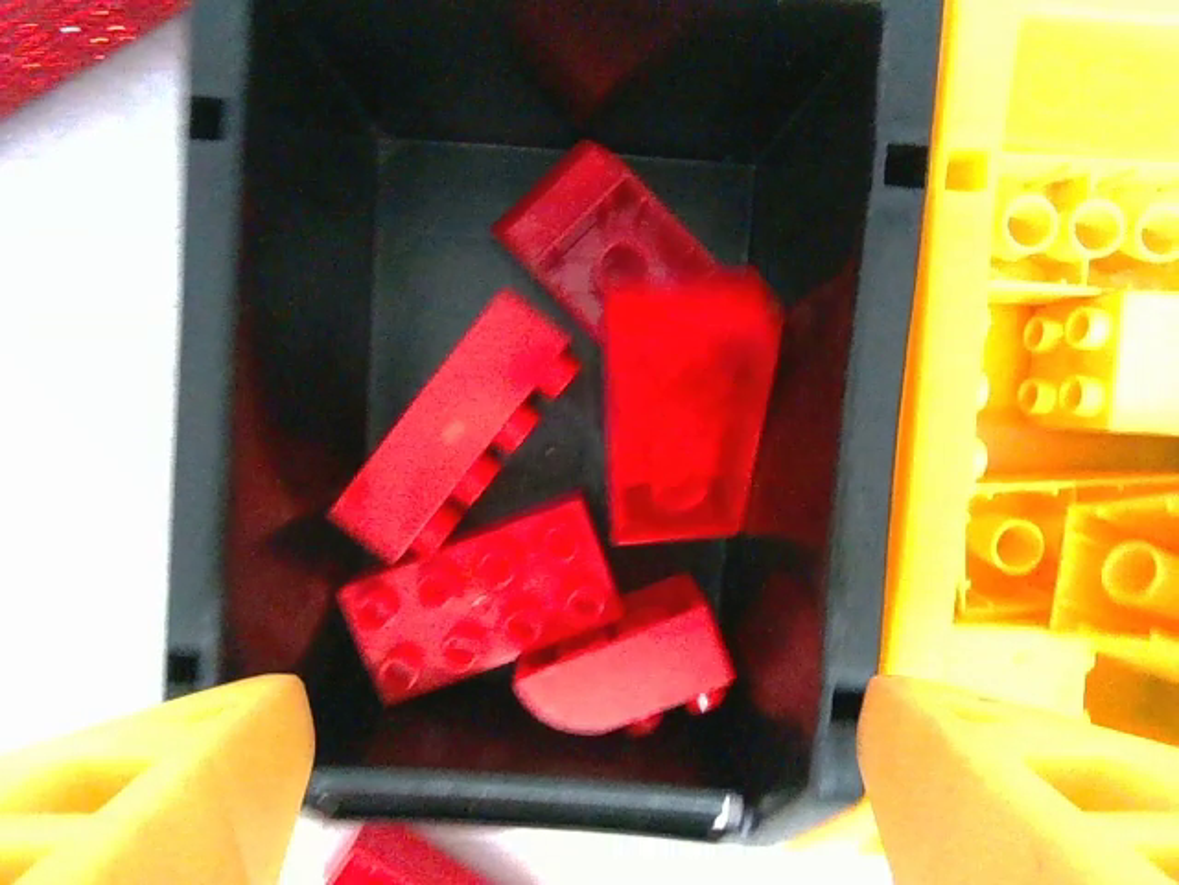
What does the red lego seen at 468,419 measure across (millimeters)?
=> Probably around 25mm.
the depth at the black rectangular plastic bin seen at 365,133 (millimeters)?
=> Maybe 175mm.
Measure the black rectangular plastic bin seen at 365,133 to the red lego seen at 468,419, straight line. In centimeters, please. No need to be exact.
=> I get 8cm.
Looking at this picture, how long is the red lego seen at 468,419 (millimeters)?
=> Somewhere around 63mm.
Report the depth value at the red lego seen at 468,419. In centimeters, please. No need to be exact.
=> The red lego seen at 468,419 sits about 16cm away.
